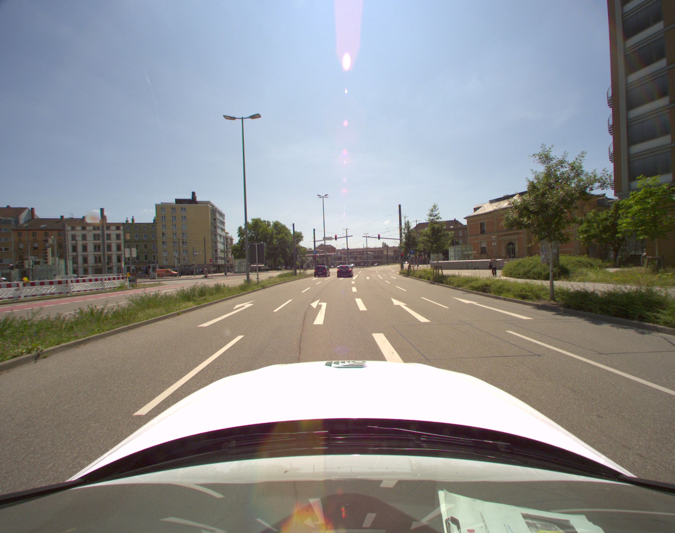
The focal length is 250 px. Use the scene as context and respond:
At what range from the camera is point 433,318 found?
7199mm

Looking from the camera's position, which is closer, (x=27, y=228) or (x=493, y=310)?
(x=493, y=310)

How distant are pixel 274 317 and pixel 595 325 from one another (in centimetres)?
831

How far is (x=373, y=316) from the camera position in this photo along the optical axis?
746 centimetres

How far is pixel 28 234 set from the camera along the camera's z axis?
73.4m

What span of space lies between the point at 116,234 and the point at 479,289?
10105 centimetres

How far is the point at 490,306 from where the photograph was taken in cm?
886

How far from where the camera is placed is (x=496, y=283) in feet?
37.9

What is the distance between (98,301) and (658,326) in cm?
2164

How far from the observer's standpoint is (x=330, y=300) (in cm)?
1102

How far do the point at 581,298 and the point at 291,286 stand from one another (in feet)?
49.9

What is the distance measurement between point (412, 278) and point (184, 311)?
842 inches

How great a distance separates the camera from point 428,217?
21176 millimetres

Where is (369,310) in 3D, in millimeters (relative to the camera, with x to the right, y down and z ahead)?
(919, 1530, 8618)

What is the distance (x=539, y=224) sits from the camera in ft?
29.2

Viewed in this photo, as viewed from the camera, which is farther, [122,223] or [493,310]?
[122,223]

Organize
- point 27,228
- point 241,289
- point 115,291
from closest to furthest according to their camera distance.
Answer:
point 241,289 → point 115,291 → point 27,228

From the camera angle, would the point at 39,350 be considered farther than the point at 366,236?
No

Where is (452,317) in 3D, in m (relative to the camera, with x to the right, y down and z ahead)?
(3.17, 1.49, 7.22)

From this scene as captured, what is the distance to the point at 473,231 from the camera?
184 ft

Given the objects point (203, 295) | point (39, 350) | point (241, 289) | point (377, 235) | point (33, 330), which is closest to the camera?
point (39, 350)

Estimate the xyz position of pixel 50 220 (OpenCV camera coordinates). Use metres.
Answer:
(-90.77, -13.62, 78.70)

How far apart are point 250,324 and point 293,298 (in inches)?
203
